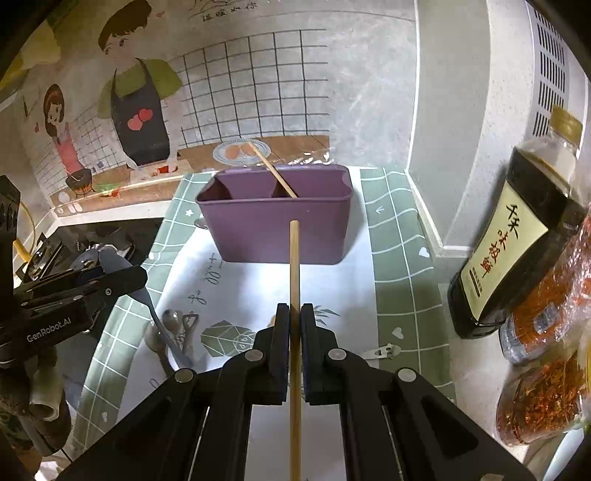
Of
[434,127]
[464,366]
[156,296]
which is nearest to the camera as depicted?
[464,366]

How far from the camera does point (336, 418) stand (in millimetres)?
171

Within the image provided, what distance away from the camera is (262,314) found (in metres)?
0.262

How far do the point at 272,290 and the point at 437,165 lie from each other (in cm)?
27.6

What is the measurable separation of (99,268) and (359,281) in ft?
0.931

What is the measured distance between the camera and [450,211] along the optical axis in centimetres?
22.1

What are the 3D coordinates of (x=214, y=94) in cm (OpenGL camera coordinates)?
(-14.0, 26.9, -30.6)

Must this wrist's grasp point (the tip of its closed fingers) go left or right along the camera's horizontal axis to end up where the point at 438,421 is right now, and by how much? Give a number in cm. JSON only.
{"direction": "right", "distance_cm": 4.4}

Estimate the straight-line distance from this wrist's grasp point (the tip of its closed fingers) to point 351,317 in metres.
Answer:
0.142

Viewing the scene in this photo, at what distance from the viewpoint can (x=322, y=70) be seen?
0.265 meters

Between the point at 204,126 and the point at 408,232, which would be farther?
the point at 204,126

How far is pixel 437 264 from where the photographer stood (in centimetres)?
24.1

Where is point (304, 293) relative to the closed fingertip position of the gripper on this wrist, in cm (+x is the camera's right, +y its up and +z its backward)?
(1.0, -1.5, -14.9)

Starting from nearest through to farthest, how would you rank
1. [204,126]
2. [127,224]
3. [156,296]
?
[156,296]
[204,126]
[127,224]

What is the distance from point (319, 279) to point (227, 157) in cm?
29.1

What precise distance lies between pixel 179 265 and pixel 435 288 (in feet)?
1.169

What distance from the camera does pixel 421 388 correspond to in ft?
0.199

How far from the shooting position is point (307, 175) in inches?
11.37

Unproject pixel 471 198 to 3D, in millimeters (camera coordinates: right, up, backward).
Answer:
(188, 57, -184)

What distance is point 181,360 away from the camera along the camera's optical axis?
8.45 inches

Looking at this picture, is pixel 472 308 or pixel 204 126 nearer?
pixel 472 308

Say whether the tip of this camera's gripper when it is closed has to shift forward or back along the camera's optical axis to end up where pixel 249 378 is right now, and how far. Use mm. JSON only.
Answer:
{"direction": "back", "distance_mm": 56}

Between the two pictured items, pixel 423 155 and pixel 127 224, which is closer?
pixel 423 155

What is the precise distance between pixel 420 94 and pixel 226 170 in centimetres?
32.6

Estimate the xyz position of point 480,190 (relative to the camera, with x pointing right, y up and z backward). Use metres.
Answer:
(0.196, 0.064, -0.174)

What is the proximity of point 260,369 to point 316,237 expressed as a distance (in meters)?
0.204

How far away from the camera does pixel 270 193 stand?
30.9 centimetres
